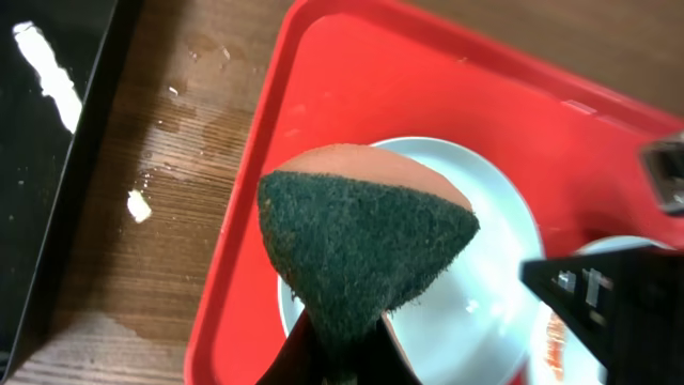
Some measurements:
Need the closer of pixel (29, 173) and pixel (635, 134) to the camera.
Pixel (29, 173)
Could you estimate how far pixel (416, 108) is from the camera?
254 mm
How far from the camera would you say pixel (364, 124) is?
244 mm
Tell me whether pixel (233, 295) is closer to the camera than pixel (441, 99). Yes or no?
Yes
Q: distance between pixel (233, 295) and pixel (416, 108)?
180 mm
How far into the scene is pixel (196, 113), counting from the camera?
221 mm
